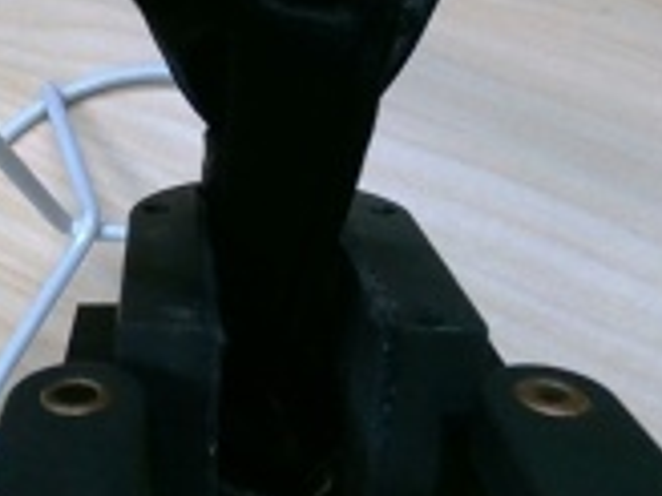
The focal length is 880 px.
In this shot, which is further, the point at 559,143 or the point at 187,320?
the point at 559,143

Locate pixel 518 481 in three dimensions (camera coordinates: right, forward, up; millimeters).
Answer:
(13, 68, -17)

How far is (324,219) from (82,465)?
0.121 ft

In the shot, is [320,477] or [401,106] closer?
[320,477]

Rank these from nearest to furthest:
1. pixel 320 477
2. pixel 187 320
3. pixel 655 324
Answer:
pixel 187 320
pixel 320 477
pixel 655 324

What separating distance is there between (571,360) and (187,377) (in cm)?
18.3

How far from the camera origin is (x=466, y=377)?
0.078 m

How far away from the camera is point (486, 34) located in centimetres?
27.9

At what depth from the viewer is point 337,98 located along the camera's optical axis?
0.083 meters

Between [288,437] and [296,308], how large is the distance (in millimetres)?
15

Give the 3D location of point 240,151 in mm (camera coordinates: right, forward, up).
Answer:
(-9, 85, 9)

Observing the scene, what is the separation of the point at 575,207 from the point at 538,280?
2.4cm

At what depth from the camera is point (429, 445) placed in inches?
3.12

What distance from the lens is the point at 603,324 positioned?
0.802 feet

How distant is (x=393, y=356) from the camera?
0.077 m

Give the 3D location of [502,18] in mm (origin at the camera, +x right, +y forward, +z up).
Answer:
(52, 281, 72)

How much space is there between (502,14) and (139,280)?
0.226 metres

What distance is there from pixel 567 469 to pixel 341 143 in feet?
0.115

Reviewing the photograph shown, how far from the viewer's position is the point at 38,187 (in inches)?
8.46

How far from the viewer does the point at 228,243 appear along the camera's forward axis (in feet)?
0.295

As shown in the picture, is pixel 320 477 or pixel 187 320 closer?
pixel 187 320

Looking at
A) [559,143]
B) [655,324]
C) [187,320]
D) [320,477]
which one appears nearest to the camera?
[187,320]

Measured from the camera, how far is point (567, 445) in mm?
70
